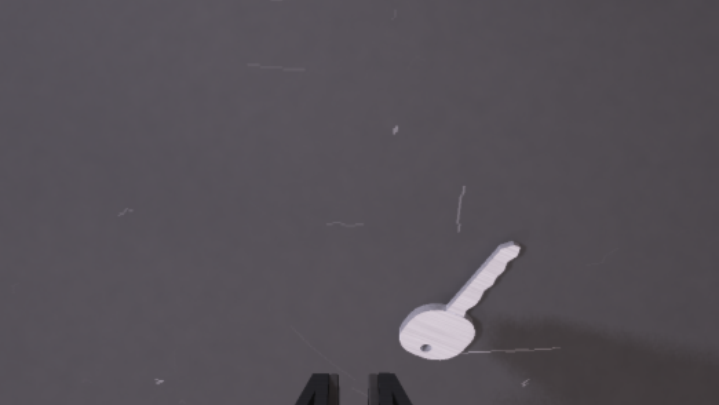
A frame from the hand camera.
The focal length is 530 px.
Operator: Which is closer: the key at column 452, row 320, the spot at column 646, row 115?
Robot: spot at column 646, row 115
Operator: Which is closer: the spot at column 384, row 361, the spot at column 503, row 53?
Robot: spot at column 503, row 53
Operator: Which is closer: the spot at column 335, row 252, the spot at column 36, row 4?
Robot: spot at column 36, row 4
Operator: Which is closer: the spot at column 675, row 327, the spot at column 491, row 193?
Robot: spot at column 491, row 193
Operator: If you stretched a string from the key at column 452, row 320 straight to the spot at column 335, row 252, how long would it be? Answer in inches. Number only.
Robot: 1.8
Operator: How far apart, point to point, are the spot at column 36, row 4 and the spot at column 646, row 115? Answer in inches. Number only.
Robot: 5.7
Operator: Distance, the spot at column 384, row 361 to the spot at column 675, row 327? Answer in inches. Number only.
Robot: 3.8
